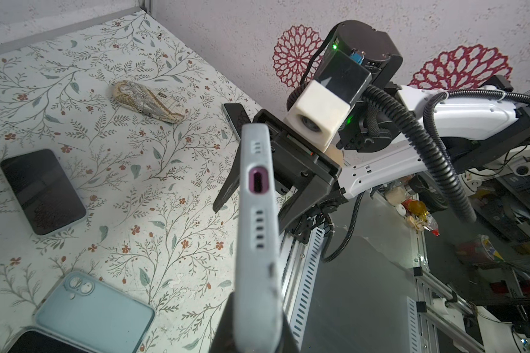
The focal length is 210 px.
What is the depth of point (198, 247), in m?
0.426
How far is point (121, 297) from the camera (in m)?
0.340
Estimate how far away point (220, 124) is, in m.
0.592
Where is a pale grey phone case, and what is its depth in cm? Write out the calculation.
Position in the image: (87, 312)
Opposite edges: (50, 294), (140, 341)
Size in the image = √((140 - 50)² + (341 - 294)²) = 102 px
Physical size ≈ 14.7 cm
Distance = focal length · physical size / size in the image = 210 · 14.7 / 102 = 30.3 cm
